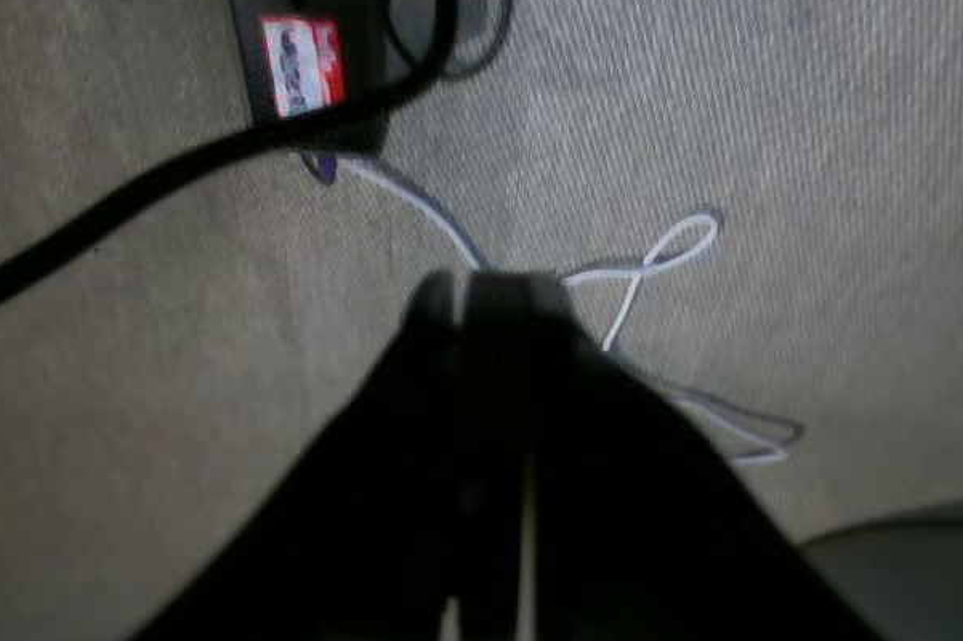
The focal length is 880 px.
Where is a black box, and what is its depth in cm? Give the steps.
Position in the image: (306, 53)
Opposite edges: (237, 44), (385, 44)
Span in the image = 385 - 237 = 148 px
Physical span: about 9.7 cm
Depth = focal length * physical span / span in the image = 880 * 9.7 / 148 = 57.7 cm
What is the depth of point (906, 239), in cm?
76.4
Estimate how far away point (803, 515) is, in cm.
107.6
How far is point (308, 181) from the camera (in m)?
0.73
